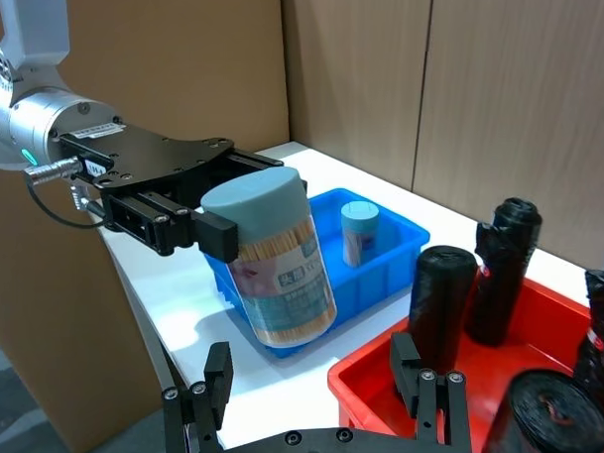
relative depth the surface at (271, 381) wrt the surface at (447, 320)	98 mm
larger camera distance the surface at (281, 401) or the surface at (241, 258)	The surface at (281, 401)
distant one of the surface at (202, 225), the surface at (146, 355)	The surface at (146, 355)
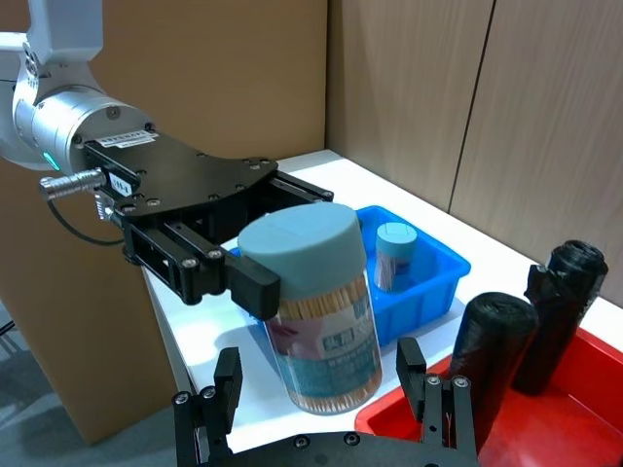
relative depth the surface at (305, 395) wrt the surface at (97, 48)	-53 mm
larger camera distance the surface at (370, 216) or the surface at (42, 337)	The surface at (42, 337)
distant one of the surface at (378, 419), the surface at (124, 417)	The surface at (124, 417)
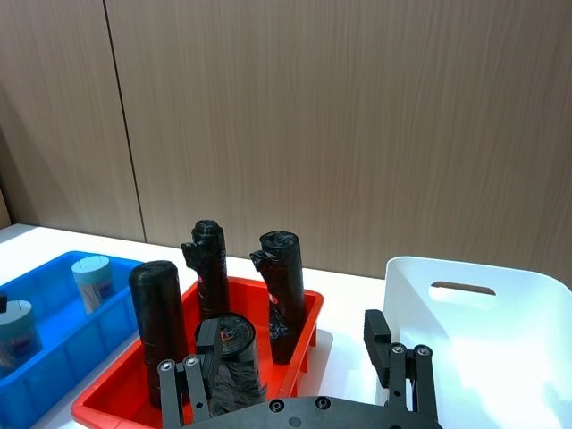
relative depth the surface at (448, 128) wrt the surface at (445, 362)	71 mm
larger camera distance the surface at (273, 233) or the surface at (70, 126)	The surface at (70, 126)
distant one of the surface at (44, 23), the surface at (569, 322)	The surface at (44, 23)
